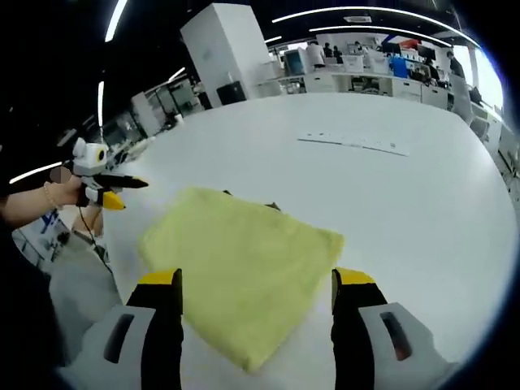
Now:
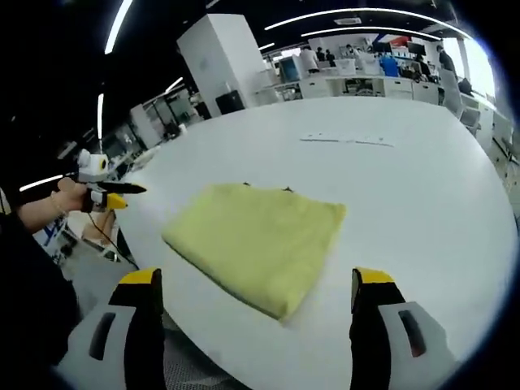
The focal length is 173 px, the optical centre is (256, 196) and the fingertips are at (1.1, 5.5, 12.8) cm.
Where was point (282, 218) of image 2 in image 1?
[265, 242]
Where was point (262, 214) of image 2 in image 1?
[239, 235]
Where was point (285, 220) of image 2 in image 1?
[268, 246]
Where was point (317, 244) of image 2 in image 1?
[304, 282]
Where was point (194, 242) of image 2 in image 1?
[164, 260]
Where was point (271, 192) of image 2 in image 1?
[254, 207]
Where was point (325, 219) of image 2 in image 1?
[317, 251]
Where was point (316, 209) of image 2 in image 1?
[307, 235]
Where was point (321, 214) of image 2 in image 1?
[312, 242]
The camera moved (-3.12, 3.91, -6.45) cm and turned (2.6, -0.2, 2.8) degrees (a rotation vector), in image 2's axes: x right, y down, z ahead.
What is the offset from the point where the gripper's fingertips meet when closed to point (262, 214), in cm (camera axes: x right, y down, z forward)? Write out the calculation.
In image 1: (239, 235)
Lens distortion: small
Corrected for the turn = (239, 235) rotated by (-2.6, 0.2, -2.8) degrees = (242, 244)
Disparity in y = 244 - 214 = 30 px
Pixels from centre = 244 - 196 = 48 px
Depth = (focal length * move down - pixels from centre * move ahead) / disparity = (173 * 3.91 - 48 * (-6.45)) / 30 = (676.43 - (-309.6)) / 30 = 986.03 / 30 = 32.9 cm
Right of the camera: about 1.0 cm
Down from the camera: about 3.5 cm
Offset = (right, down, depth) - fingertips = (1.0, 3.5, 32.9) - (1.1, 5.5, 12.8) = (-0.1, -2.0, 20.1) cm
If I closed now, would that point be between the fingertips? no
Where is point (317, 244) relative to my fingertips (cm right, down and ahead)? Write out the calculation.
In image 1: (304, 282)
Lens distortion: too large to triangulate
Depth: about 23.9 cm
Right of the camera: about 9.0 cm
Down from the camera: about 7.2 cm
Offset = (right, down, depth) - fingertips = (9.0, 7.2, 23.9) - (1.1, 5.5, 12.8) = (7.9, 1.7, 11.1) cm
If I closed now, would that point be between the fingertips? no
